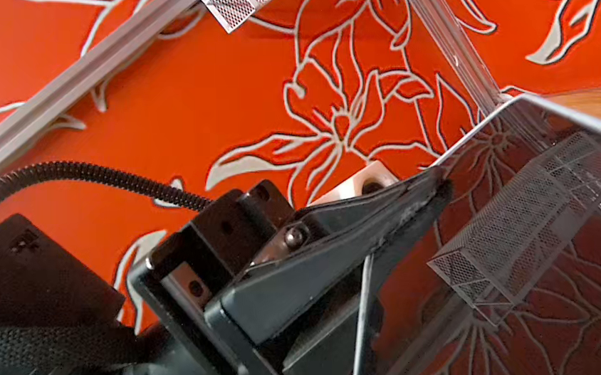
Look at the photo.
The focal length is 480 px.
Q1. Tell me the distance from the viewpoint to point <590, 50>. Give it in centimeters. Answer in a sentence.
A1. The depth is 58.7 cm.

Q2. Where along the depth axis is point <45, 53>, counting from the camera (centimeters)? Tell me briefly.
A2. Looks like 62.3 cm.

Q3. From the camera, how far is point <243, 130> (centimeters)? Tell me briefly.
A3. 70.2 cm from the camera.

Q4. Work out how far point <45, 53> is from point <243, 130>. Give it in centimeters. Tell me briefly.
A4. Close to 24.2 cm.

